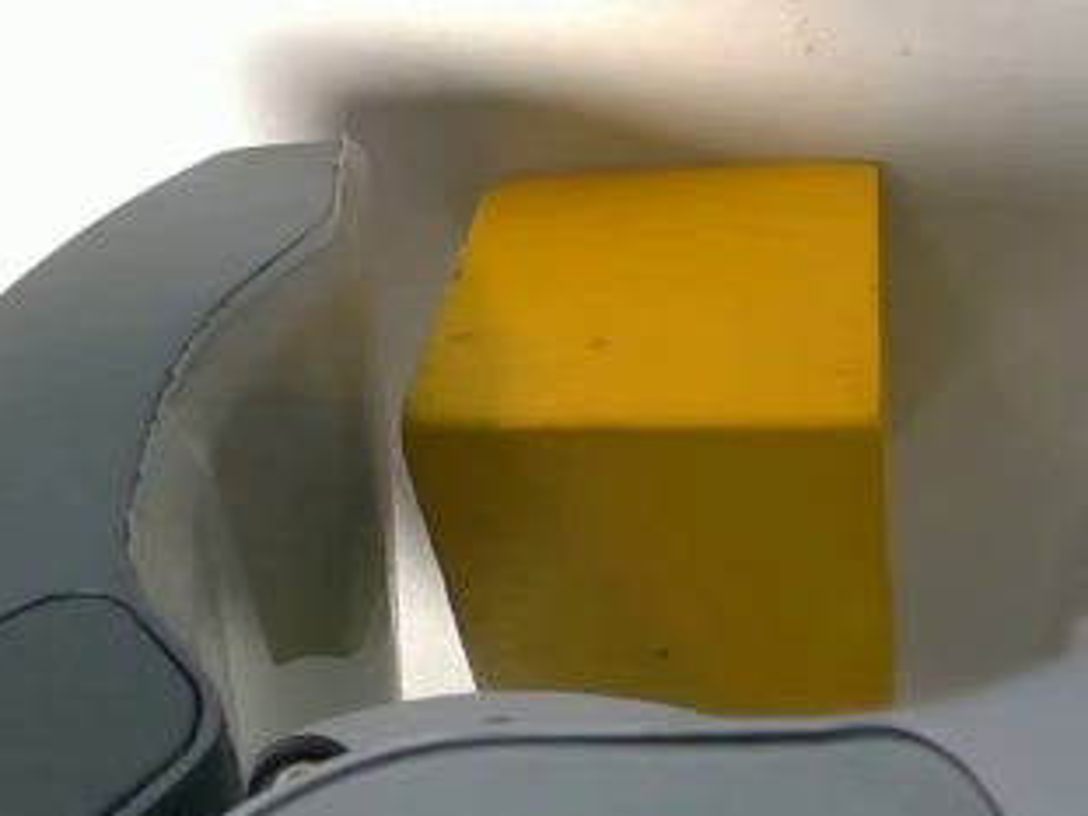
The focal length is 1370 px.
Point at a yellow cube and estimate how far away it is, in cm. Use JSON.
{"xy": [645, 404], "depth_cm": 11.2}
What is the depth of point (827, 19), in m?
0.128
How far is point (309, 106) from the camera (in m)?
0.151
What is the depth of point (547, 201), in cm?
14.2
